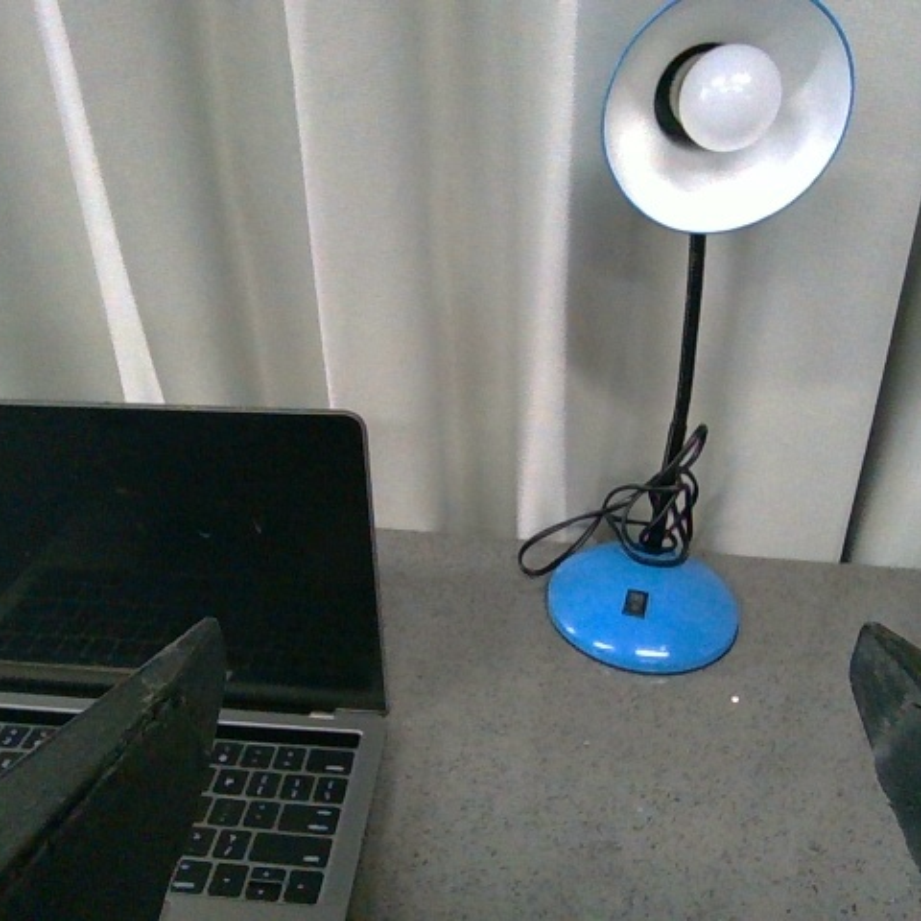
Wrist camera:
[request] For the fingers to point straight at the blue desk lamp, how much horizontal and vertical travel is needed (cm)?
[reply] 12.1 cm to the right, 4.5 cm up
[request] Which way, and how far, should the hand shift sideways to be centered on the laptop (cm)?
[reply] 12.7 cm to the left
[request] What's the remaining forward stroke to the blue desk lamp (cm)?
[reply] 33.3 cm
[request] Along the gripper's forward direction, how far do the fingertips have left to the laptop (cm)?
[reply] 25.9 cm
